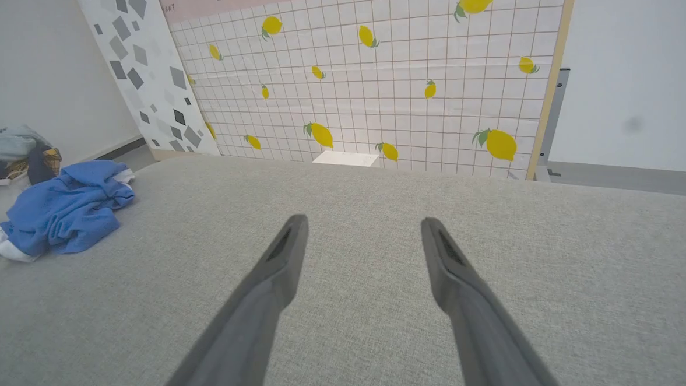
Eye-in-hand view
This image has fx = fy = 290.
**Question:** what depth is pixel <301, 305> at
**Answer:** about 23.9 cm

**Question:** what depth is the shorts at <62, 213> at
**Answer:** about 35.4 cm

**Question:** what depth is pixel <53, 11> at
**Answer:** about 144.0 cm

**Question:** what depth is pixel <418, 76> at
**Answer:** about 79.0 cm

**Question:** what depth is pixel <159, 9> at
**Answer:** about 103.8 cm

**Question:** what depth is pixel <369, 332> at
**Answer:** about 21.0 cm

